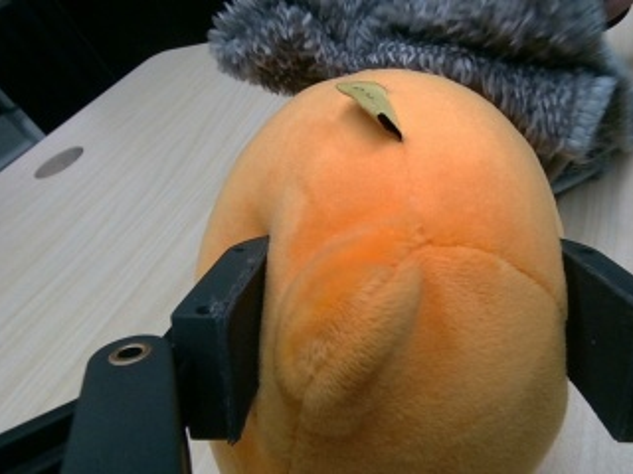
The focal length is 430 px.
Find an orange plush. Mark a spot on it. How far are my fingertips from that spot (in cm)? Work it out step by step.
Where the fingertips would meet: at (406, 265), depth ≈ 11.4 cm
Orange plush: at (414, 380), depth ≈ 6.9 cm
Forward = object depth - fingertip depth = 6.9 - 11.4 = -4.5 cm
Right of the fingertips ≈ -0.2 cm
Down from the fingertips ≈ 1.6 cm
Straight-line distance = sqrt(forward^2 + right^2 + down^2) = sqrt((-4.5)^2 + (-0.2)^2 + 1.6^2) = 4.8 cm
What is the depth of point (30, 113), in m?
1.705
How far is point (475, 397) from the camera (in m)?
0.069
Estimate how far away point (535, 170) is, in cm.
8.5
